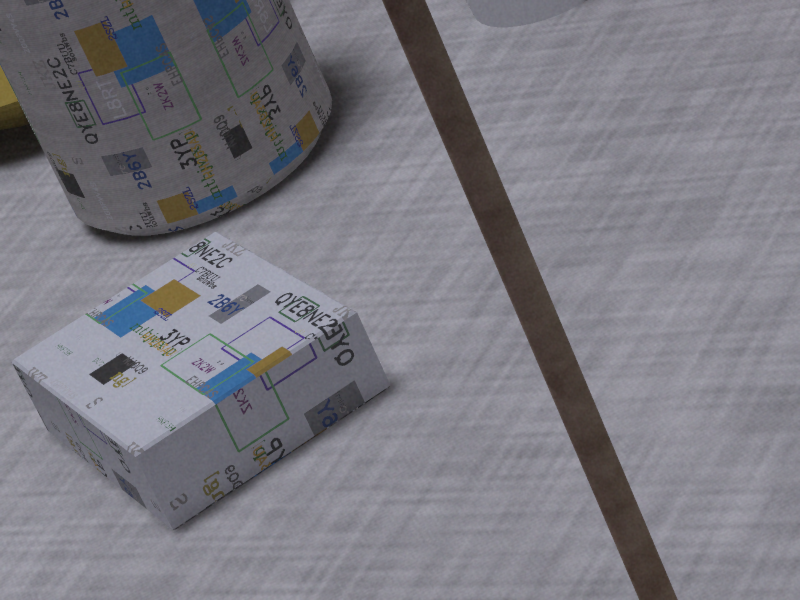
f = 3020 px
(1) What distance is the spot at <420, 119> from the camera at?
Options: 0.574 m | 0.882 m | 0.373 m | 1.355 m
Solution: 0.882 m
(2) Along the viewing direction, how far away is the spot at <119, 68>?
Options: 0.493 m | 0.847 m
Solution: 0.847 m
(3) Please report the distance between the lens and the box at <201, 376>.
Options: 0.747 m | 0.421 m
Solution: 0.747 m
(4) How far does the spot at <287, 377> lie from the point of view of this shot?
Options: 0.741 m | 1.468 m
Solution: 0.741 m
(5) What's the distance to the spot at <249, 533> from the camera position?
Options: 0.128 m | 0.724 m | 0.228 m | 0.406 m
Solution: 0.724 m
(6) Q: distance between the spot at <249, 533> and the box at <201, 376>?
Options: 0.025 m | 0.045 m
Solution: 0.045 m
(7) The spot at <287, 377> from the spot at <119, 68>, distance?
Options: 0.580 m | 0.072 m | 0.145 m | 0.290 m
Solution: 0.145 m
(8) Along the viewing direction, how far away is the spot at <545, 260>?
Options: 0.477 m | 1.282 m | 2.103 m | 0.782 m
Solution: 0.782 m
